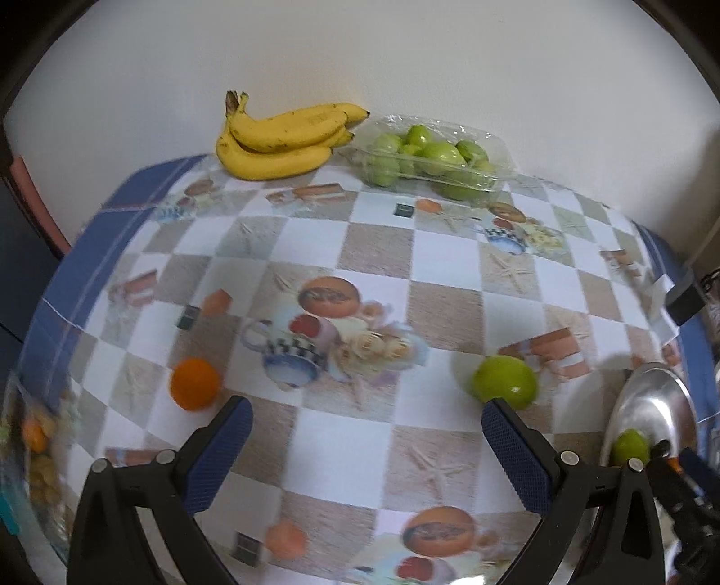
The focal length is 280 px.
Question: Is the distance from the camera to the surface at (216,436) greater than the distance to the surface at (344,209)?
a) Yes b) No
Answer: b

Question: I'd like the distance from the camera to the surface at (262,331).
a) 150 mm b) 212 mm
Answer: b

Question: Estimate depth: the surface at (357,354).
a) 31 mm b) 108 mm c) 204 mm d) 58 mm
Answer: c

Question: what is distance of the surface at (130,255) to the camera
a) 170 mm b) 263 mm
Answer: b

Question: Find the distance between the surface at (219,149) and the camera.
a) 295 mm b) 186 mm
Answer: a

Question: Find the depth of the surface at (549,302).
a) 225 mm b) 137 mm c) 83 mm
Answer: a

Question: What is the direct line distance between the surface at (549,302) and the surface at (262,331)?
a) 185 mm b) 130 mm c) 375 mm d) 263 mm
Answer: d

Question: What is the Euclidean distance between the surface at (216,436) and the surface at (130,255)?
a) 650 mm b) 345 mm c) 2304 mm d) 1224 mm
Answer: b

